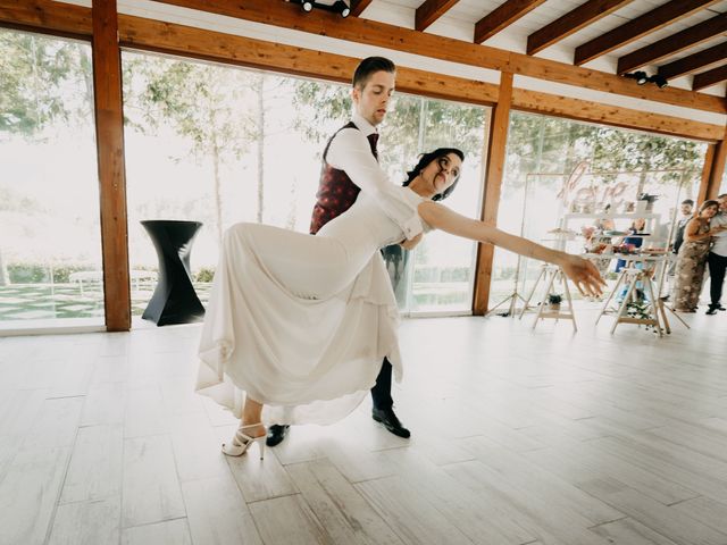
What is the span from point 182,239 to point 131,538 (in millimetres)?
3070

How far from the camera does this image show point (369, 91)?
169 centimetres

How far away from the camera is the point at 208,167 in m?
5.02

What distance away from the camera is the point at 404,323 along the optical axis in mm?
4719

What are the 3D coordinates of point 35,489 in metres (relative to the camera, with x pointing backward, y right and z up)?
(-1.40, -1.11, -0.73)

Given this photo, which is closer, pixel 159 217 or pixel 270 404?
pixel 270 404

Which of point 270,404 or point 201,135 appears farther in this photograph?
point 201,135

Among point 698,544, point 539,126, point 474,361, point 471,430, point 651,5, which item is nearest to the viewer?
point 698,544

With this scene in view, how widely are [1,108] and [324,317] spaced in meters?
3.84

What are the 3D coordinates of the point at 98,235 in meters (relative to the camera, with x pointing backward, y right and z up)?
(-3.88, -2.48, 0.35)

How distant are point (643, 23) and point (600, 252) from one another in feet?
8.68

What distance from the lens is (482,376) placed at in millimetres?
2875

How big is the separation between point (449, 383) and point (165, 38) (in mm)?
3730

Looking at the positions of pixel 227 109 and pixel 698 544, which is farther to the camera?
pixel 227 109

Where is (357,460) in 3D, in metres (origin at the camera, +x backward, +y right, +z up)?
(-1.69, -0.03, -0.77)

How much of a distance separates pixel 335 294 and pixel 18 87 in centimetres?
382

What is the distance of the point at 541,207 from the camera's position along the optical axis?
5805mm

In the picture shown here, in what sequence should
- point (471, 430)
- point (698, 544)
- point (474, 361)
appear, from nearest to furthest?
point (698, 544) → point (471, 430) → point (474, 361)

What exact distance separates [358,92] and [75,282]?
3.51 metres

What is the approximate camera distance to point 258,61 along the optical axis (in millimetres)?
3965

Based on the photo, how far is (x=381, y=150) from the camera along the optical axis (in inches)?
190

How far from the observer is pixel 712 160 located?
269 inches

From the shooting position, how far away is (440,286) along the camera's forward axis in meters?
5.32
